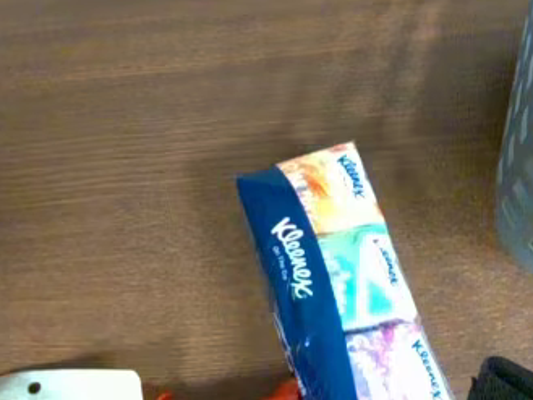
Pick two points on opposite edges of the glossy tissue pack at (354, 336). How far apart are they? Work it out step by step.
Actual size ≈ 6.7 cm
Edges: (289, 360), (416, 315)
Size in the image = √((416 − 289)² + (360 − 315)²) = 135 px
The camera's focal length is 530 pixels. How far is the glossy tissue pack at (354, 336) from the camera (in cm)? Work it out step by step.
Depth = focal length × actual size ÷ size in the image = 530 × 6.7 ÷ 135 = 26.3 cm
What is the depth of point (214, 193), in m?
0.36
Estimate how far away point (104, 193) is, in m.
0.38
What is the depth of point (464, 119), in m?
0.36
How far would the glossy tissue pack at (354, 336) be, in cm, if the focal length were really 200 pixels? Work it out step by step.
Depth = focal length × actual size ÷ size in the image = 200 × 6.7 ÷ 135 = 9.9 cm
